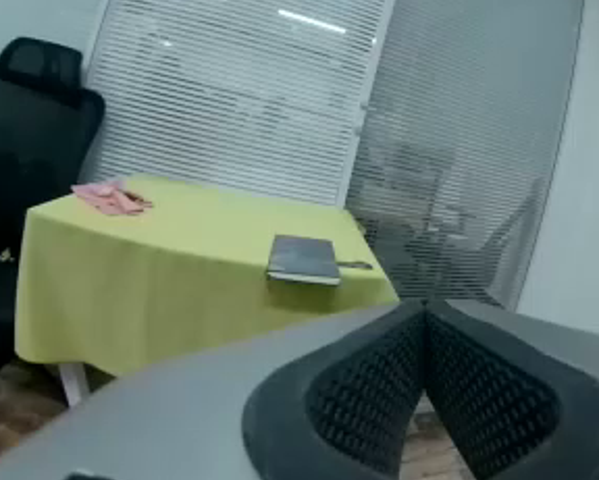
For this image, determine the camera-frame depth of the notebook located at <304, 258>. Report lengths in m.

0.695m

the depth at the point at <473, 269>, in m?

1.398m

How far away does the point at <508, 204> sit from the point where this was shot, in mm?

1289mm

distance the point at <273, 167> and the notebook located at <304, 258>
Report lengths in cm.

59.7cm

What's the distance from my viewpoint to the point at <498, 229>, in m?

1.332m

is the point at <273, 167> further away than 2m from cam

Nope

